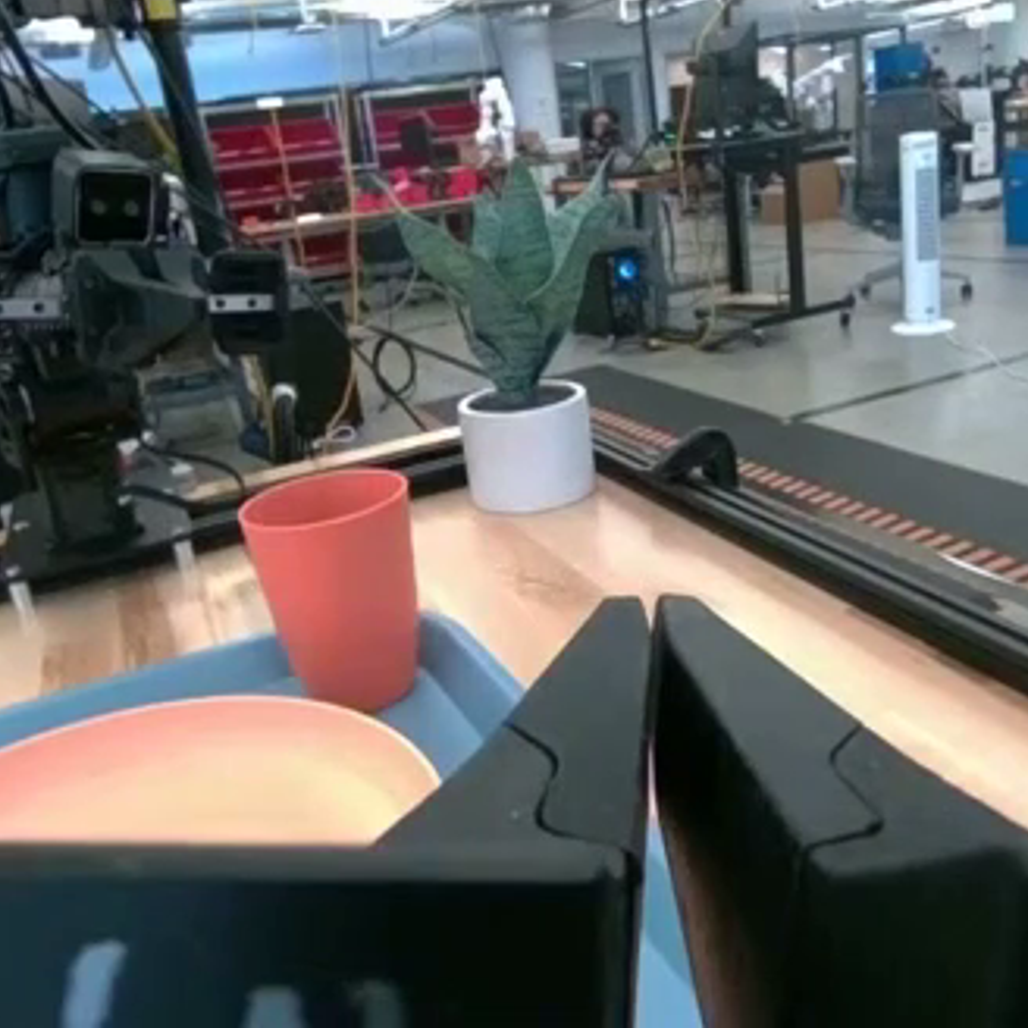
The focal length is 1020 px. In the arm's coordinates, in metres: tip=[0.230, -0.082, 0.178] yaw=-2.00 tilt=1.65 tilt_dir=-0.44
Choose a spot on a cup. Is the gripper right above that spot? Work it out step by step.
Cup: pixel (340, 618)
Where the gripper would land: below the image
Gap right in the image ~ -0.126 m
Gap up in the image ~ 0.331 m
Image right, in the arm's axes = (cos(yaw), sin(yaw)) = (cos(-2.00), sin(-2.00)) = (-0.416, -0.909)
Image up, in the arm's axes = (-sin(yaw), cos(yaw)) = (0.909, -0.416)
Move = gap right * image right + gap up * image up = -0.126 * (-0.416, -0.909) + 0.331 * (0.909, -0.416) = (0.353, -0.023) m
Goal = tip + move = (0.230, -0.082) + (0.353, -0.023) = (0.583, -0.105) m
Distance to move = sqrt(0.353**2 + (-0.023)**2) = 0.354 m
Lined up (within 0.02 m)? 0.354 >= 0.02, so no
